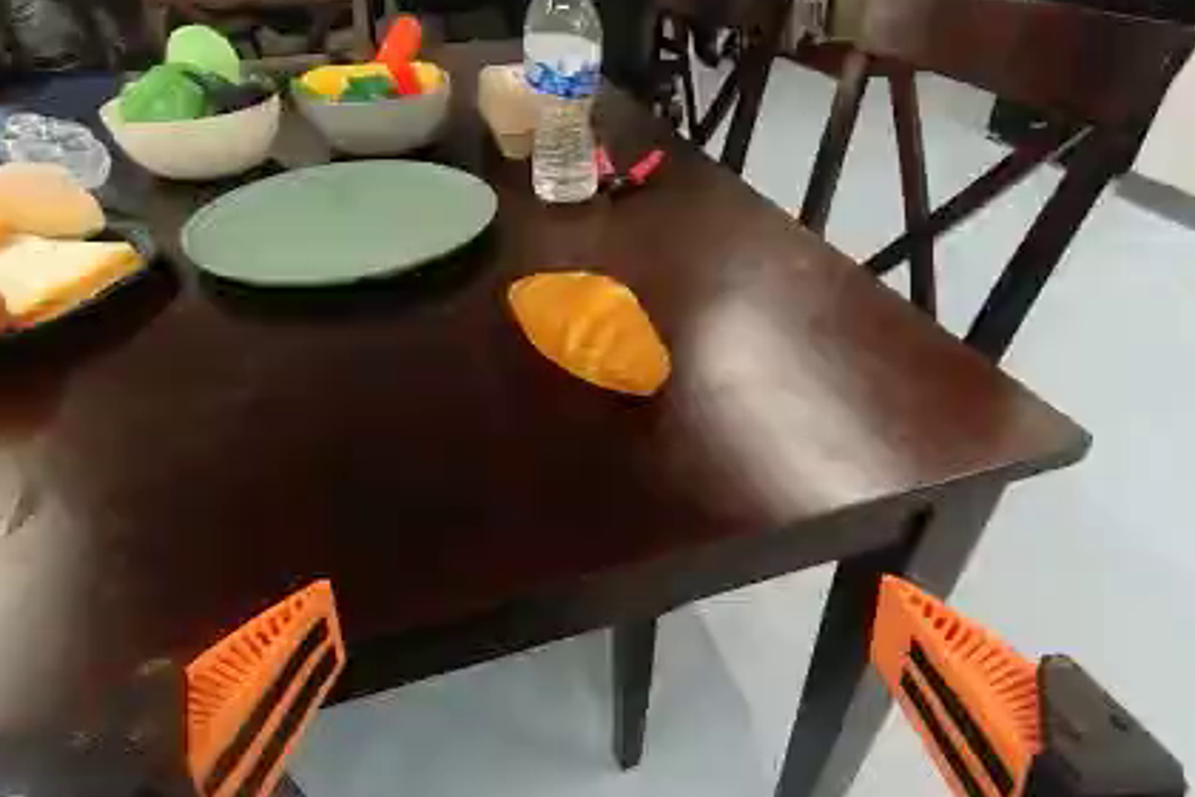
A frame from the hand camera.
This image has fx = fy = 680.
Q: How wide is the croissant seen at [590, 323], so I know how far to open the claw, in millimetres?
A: Around 63 mm
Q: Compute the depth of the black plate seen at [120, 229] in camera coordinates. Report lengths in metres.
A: Around 0.573 m
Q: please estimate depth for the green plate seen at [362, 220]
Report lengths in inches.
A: Around 23.5 in
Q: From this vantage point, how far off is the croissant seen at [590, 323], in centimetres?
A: Around 40.0 cm
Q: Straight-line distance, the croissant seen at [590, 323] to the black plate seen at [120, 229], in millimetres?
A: Around 456 mm
